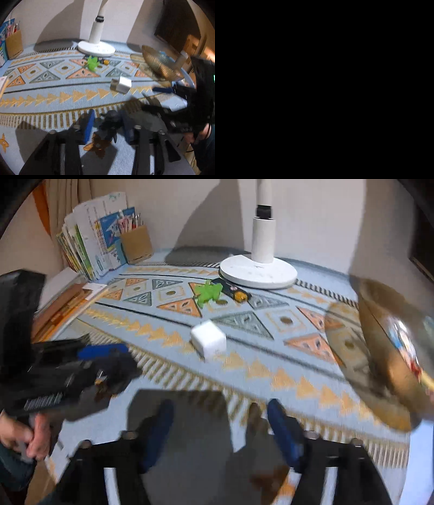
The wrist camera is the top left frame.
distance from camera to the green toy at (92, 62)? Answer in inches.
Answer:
About 8.3 in from the camera.
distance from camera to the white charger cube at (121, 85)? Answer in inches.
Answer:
6.8 in from the camera.
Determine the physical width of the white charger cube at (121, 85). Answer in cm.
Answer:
Something like 3.8 cm.
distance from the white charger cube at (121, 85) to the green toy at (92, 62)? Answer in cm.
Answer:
They're about 10.1 cm apart.
